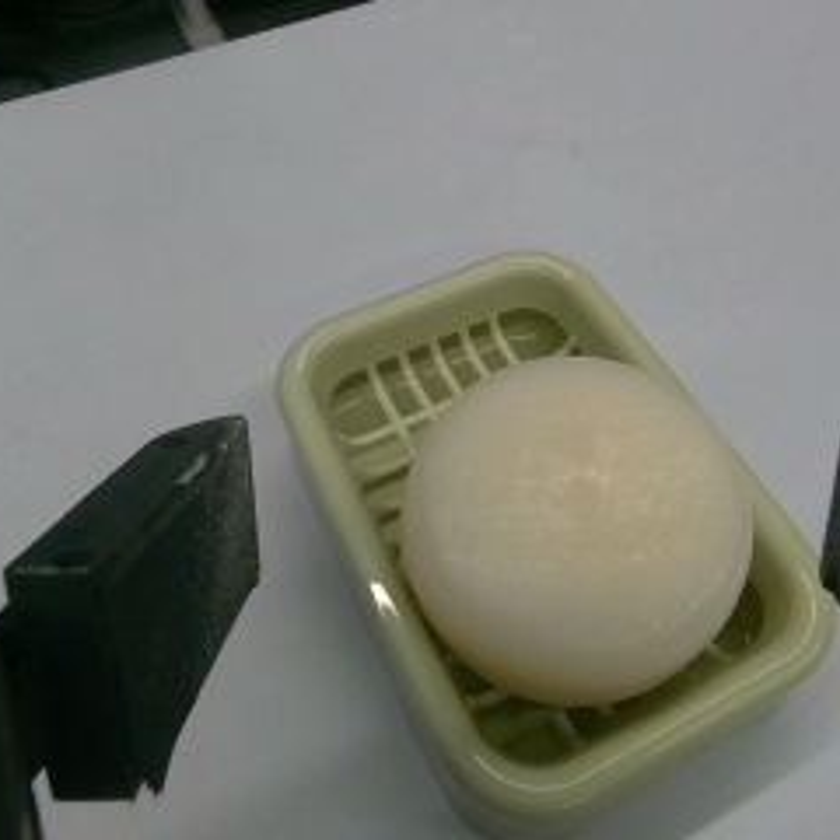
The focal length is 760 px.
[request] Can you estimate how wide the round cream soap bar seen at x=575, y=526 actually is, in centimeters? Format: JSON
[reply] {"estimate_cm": 6.3}
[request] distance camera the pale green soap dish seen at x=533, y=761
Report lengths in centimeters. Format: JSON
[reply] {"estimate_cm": 14.5}
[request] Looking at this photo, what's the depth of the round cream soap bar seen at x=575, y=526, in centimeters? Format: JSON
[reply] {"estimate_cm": 13.4}
